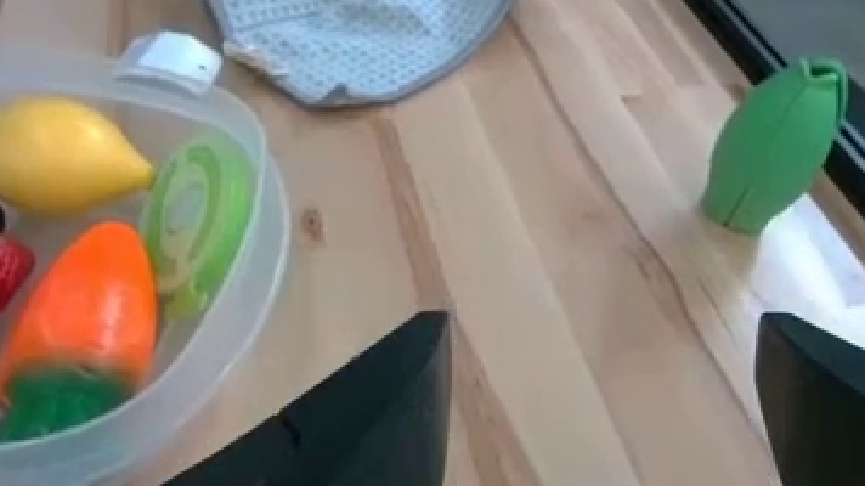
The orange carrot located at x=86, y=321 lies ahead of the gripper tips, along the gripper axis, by 105mm.
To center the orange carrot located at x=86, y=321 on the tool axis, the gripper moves 144mm left and 54mm down.
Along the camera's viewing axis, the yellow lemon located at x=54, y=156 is 279mm out.
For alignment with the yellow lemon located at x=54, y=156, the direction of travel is left.
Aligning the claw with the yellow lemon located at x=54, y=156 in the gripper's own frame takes 186mm left and 24mm down.
